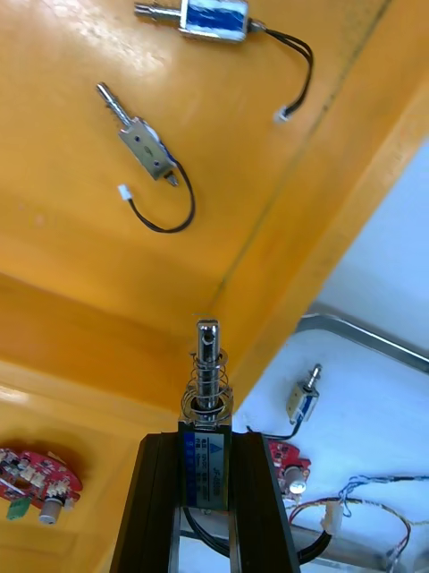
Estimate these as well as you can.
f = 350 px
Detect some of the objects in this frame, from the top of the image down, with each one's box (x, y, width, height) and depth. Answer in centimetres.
red circuit board: [268, 439, 43, 63]; 31.6 cm
red circuit board: [0, 449, 82, 60]; 28.6 cm
thin coloured wire bundle: [339, 475, 90, 42]; 34.7 cm
thin coloured wire bundle: [289, 497, 122, 76]; 40.2 cm

